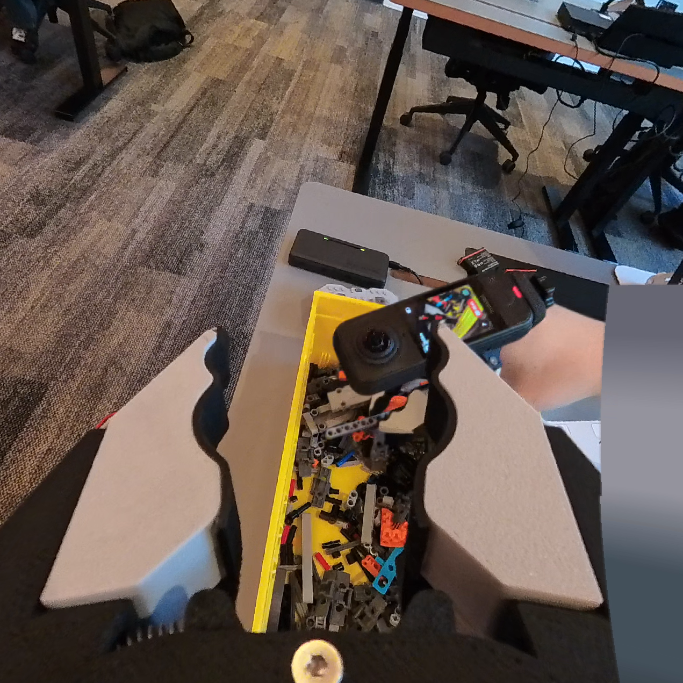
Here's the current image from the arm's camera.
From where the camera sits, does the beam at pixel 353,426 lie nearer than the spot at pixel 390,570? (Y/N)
N
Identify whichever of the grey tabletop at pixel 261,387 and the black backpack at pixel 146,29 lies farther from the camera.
the black backpack
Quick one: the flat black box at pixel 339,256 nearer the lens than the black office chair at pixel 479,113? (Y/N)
Y
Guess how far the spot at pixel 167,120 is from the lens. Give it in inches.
About 80.6 inches.
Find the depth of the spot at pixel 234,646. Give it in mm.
Roughly 50 millimeters.
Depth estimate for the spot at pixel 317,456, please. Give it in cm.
That's 40.5 centimeters.
